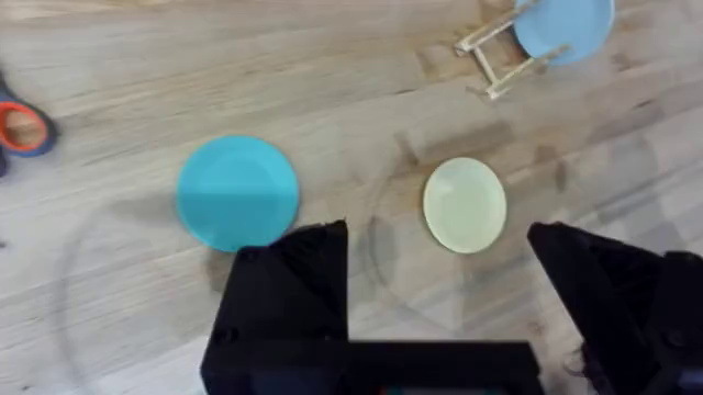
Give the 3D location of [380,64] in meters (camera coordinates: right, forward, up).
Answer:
(0.037, 0.464, 0.160)

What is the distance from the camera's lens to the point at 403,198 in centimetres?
45.8

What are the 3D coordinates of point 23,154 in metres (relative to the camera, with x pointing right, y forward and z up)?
(-0.272, 0.335, 0.040)

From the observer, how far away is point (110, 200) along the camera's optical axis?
360 mm

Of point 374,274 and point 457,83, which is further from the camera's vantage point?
point 457,83

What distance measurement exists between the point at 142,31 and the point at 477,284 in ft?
1.478

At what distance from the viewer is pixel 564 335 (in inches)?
20.42

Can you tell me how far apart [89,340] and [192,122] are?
21.5cm

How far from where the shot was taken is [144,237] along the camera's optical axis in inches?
14.43

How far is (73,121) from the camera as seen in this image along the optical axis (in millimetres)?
356

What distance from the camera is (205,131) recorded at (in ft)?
1.289

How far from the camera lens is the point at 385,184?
452 mm

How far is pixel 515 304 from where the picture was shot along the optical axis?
0.497m

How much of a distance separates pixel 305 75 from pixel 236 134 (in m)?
0.101

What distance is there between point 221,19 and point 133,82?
0.357 ft

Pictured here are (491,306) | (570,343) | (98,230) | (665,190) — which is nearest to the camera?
(98,230)

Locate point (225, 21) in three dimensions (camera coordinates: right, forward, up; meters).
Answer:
(-0.126, 0.410, 0.185)

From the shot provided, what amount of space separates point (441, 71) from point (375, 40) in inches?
3.59

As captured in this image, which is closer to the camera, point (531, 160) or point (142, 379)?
point (142, 379)

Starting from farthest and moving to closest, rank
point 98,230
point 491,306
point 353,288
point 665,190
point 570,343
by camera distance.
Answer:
point 665,190, point 570,343, point 491,306, point 353,288, point 98,230

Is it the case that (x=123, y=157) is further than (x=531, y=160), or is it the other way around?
(x=531, y=160)

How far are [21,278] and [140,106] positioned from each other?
176mm

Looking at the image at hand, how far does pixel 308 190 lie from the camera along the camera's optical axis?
0.422 metres
